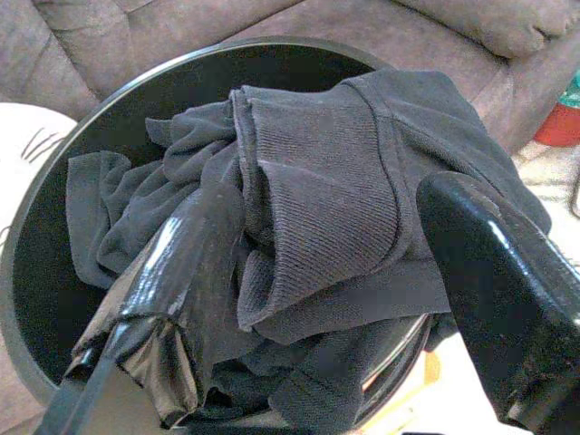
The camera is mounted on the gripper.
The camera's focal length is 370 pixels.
How far is the spot at column 240, row 304 from me, looking through this camera, in m? No need to be exact.

The camera is separated from the spot at column 240, row 304 by 0.11 metres.

How far from the camera would you say the spot at column 401, row 342 is, in m? No need to be exact.

Judging by eye, the spot at column 401, row 342 is 0.16 metres from the camera.

Which is farther away in this picture, the spot at column 347, row 83 or the spot at column 99, row 92?

Seen from the camera, of the spot at column 347, row 83 and the spot at column 99, row 92 the further one is the spot at column 99, row 92.

camera to the spot at column 97, row 64 longer than camera to the spot at column 353, row 417? Return a boolean.

true

